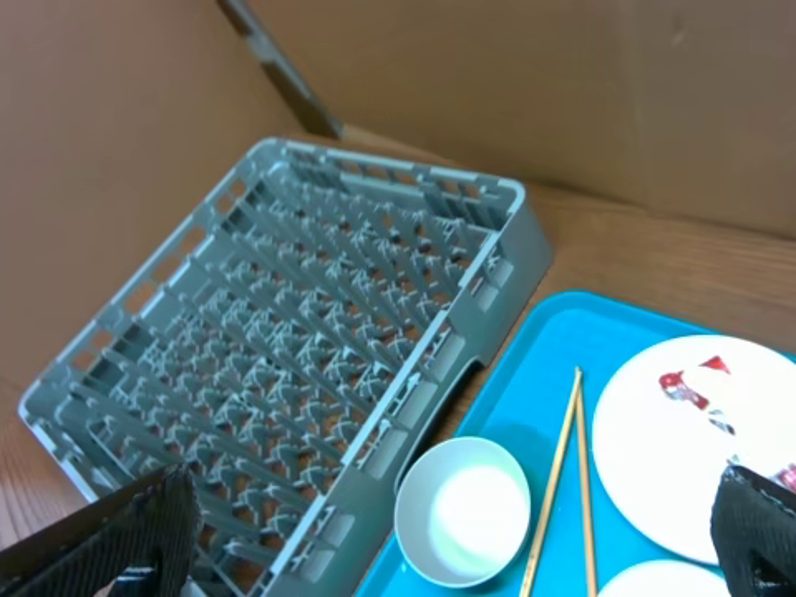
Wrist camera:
Prompt: Operator here: in the gripper camera, should I jog up or down to aim at the small cup at <463, 503>? Reply in plain English.
Response: Shift down.

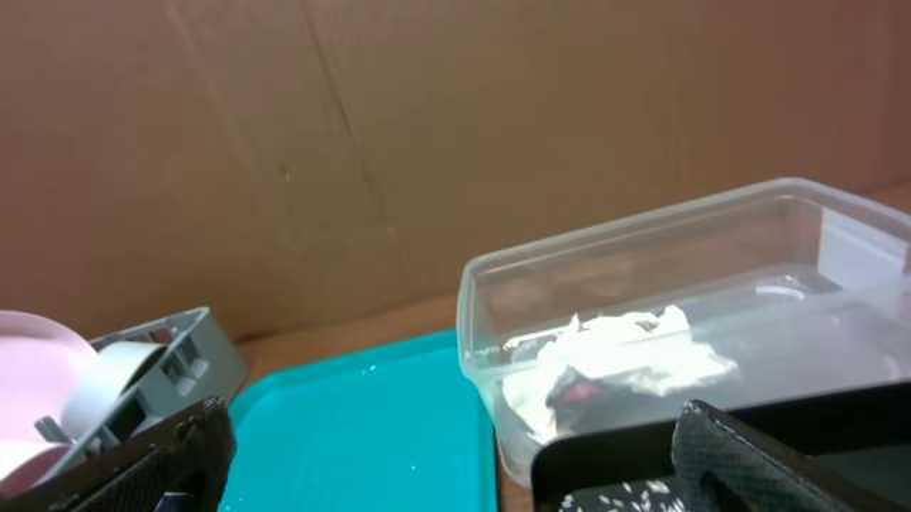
Prompt: Operator here: in the gripper camera, should I jog up or down to aim at the teal tray at <365, 428>? Reply in plain English.
Response: Shift down.

